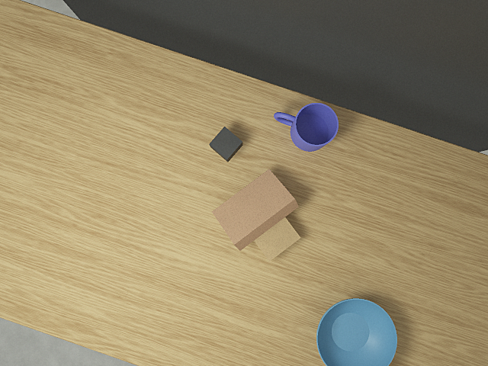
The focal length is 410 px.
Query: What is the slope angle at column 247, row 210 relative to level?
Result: 30 degrees.
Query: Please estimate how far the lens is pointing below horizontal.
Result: 87 degrees.
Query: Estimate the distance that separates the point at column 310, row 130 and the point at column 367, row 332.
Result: 40.1cm.
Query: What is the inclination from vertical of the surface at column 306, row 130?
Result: 90 degrees.
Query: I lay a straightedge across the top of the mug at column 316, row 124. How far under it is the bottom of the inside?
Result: 7.3cm.
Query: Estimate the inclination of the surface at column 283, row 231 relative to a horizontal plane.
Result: 0 degrees.
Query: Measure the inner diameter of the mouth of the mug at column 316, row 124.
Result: 7.3cm.
